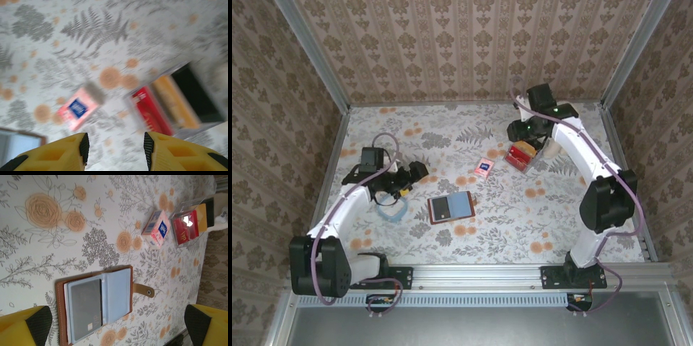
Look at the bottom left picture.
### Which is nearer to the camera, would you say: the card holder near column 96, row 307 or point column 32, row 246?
point column 32, row 246

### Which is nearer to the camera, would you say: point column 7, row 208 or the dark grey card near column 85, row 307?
point column 7, row 208

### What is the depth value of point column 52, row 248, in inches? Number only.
7.0

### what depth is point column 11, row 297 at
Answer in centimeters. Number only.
15.3

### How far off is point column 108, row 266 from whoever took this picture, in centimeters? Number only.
24.8

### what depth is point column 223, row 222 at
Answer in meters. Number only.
0.441

